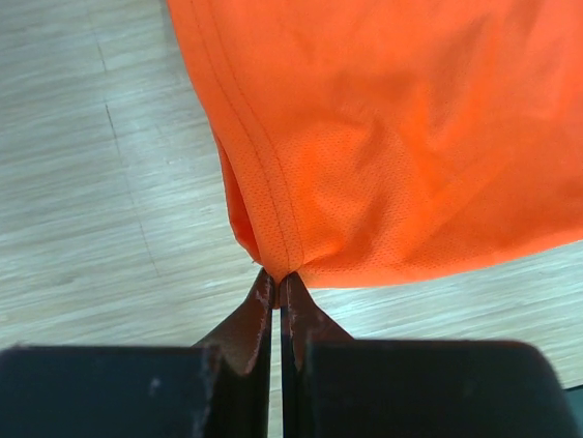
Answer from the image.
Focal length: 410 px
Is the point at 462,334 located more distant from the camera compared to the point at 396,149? Yes
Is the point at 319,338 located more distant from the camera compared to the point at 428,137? No
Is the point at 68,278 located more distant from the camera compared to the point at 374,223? Yes
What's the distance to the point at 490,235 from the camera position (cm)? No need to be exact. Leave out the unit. 21
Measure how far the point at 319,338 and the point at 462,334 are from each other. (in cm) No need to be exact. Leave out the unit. 26
